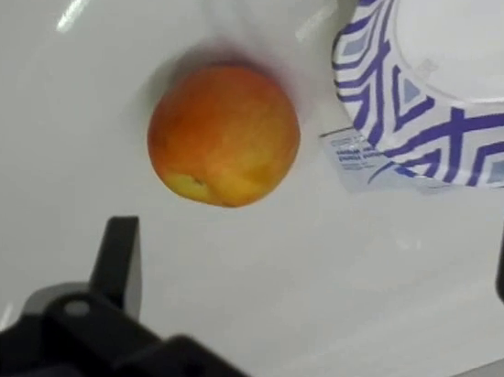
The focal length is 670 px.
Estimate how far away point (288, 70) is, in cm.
35.9
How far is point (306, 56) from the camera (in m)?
0.35
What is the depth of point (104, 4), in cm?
34.9
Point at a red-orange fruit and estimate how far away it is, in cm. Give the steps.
Location: (225, 134)
Edges: (151, 119), (298, 148)
Size in pixels = sqrt((298 - 151)^2 + (148 - 119)^2) = 150 px
Physical size ≈ 7.9 cm
Distance from the camera = focal length * physical size / size in pixels = 670 * 7.9 / 150 = 35.3 cm
